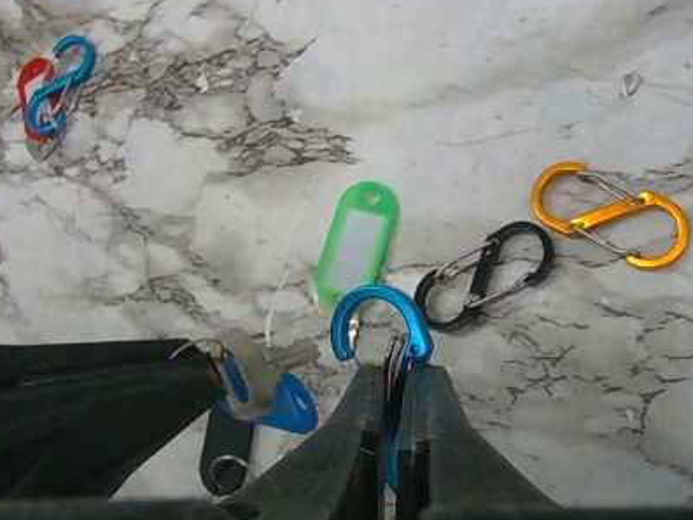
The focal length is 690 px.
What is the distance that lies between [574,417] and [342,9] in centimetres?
18.2

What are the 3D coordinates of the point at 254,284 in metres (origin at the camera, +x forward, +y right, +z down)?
(0.280, -0.036, 0.010)

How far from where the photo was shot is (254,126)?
0.968ft

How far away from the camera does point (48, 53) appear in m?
0.378

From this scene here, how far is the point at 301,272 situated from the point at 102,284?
109mm

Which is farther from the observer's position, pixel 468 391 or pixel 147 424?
pixel 468 391

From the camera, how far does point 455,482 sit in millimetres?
80

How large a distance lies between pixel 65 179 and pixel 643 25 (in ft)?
0.887

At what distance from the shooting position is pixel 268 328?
0.895 feet

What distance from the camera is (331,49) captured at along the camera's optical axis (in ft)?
0.923

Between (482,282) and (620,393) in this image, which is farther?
(482,282)

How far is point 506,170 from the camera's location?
232 millimetres

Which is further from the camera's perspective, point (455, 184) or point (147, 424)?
point (455, 184)

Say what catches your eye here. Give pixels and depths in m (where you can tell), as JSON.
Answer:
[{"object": "blue clip", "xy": [380, 328]}, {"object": "black tag", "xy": [230, 456], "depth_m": 0.265}, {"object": "blue tag", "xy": [287, 405]}]

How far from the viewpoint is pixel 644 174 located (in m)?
0.207

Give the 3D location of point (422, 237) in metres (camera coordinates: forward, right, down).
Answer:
(0.244, 0.027, -0.008)

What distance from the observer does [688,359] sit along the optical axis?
0.624 feet

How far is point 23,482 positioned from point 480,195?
158mm
